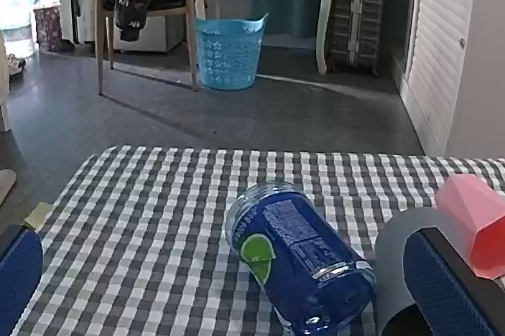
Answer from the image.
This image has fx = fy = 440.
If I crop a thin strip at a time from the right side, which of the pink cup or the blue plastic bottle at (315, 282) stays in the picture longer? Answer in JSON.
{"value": "the blue plastic bottle"}
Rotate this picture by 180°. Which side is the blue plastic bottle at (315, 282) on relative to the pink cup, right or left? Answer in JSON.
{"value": "right"}
